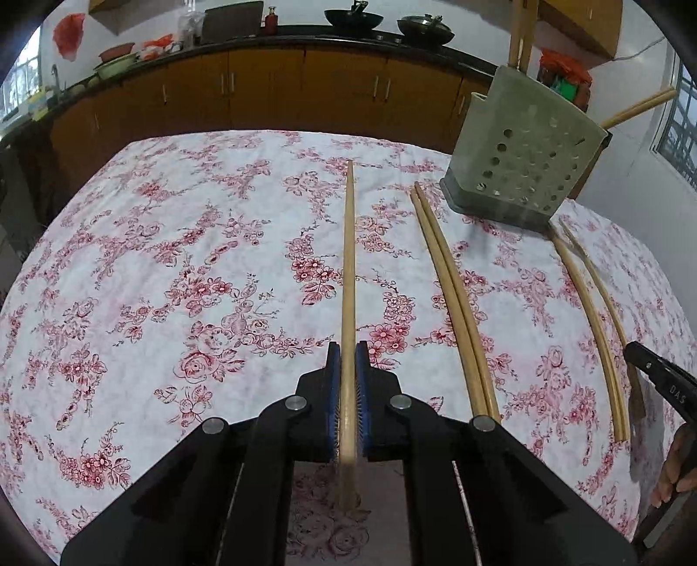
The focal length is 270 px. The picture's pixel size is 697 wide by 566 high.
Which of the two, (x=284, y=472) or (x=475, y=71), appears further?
(x=475, y=71)

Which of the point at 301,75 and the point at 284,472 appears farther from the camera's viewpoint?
the point at 301,75

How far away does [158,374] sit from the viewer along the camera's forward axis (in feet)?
0.353

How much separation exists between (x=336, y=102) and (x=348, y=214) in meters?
1.223

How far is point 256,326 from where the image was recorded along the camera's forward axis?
0.134 meters

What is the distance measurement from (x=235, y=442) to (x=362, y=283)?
118 mm

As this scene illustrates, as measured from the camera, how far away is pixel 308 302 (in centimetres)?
14.8

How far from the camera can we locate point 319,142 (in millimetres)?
281

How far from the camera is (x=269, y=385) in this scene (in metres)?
0.117

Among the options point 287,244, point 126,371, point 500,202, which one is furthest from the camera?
point 500,202

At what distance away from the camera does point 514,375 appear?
13.3 centimetres

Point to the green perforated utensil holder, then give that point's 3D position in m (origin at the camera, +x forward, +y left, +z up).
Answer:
[523, 161], at (0.179, -0.152, 0.105)

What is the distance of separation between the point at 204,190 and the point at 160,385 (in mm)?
169

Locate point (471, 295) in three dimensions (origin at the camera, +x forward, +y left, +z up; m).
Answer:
(0.168, -0.084, -0.008)

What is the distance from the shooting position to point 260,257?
164mm

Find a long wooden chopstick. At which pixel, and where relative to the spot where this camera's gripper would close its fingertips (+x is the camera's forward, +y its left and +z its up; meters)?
[349,270], offset (0.027, -0.001, 0.042)

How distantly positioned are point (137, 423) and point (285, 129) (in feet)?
4.682

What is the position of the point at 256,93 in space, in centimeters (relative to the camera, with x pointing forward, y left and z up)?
(102.8, 44.9, 93.4)

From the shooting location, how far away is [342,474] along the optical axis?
0.300 feet
